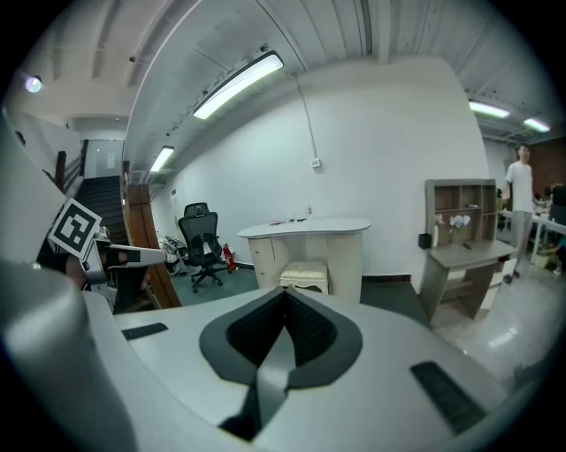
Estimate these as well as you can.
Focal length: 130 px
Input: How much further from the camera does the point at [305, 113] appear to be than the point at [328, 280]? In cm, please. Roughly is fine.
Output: Around 17 cm.
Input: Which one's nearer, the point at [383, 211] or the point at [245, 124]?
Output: The point at [383, 211].
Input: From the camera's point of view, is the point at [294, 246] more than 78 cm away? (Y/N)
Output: Y.
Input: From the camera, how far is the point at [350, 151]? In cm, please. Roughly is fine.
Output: Around 111 cm.
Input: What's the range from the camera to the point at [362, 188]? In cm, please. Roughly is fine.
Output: Around 113 cm.
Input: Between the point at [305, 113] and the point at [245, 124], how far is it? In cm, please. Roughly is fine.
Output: Around 86 cm.
